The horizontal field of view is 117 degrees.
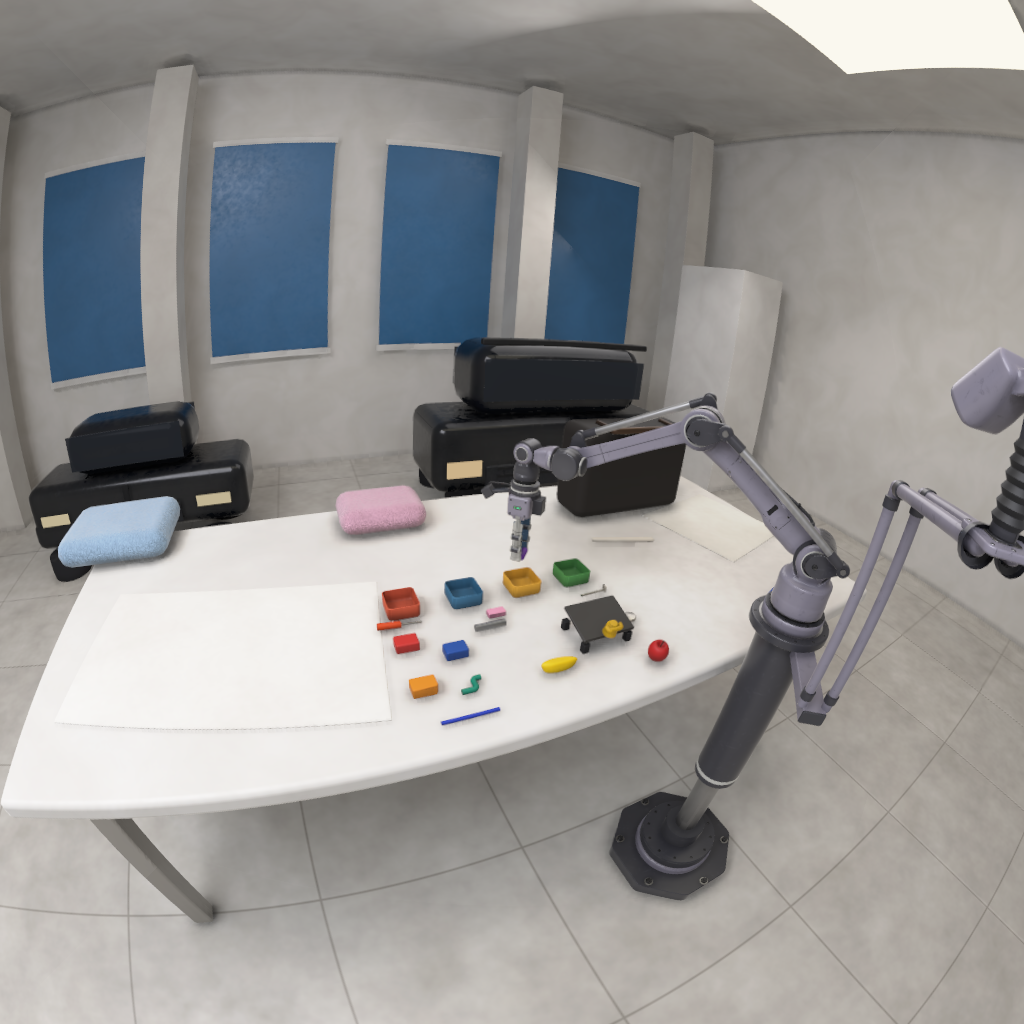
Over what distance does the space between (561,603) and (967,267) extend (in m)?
3.49

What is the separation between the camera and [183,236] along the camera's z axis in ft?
8.35

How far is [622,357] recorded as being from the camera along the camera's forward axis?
3221 mm

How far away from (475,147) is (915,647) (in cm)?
460.5

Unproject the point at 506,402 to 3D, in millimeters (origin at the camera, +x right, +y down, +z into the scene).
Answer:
(-33, -664, 2994)

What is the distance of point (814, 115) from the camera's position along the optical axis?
2.42 meters

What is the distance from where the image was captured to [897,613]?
2.38 m

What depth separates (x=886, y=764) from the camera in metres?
1.42

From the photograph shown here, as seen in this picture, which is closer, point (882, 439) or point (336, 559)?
point (336, 559)

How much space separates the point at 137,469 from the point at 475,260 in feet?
9.45

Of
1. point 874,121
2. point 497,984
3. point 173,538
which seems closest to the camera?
point 497,984

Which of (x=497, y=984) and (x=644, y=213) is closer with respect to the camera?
(x=497, y=984)

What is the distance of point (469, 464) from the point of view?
3012mm

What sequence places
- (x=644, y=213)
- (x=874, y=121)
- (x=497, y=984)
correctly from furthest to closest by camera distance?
(x=644, y=213) > (x=874, y=121) > (x=497, y=984)

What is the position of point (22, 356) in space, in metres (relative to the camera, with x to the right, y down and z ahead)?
(-3.771, -1.198, 2.408)

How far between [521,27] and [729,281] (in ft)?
7.71

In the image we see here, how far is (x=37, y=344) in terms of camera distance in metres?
2.44

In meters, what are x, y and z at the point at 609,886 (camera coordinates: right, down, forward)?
(0.275, 1.054, 1.120)

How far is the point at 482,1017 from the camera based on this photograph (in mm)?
756

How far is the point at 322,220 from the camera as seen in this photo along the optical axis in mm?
3043

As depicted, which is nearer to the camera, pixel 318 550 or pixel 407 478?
pixel 318 550

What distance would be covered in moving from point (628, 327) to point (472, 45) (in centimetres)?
295.0

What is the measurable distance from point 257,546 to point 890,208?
4293mm
